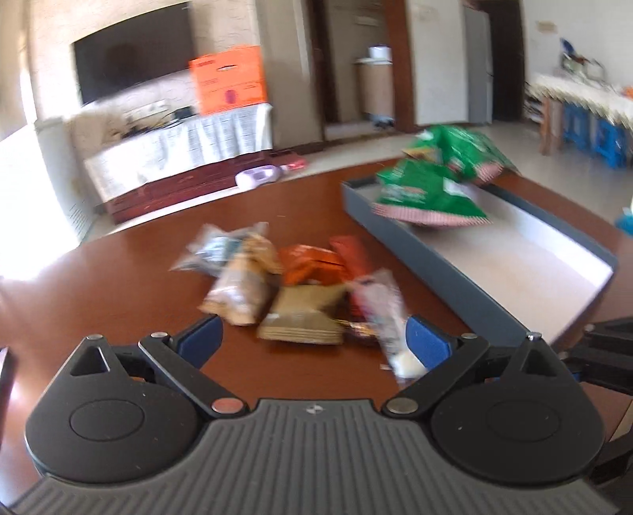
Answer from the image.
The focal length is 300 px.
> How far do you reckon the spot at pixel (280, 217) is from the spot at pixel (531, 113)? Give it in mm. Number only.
4498
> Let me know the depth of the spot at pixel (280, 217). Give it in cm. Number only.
37.7
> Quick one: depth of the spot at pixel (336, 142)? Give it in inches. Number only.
98.3
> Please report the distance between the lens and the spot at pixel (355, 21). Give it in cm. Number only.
287.3
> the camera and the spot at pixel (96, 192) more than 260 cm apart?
no
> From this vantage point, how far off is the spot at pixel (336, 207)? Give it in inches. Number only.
15.1
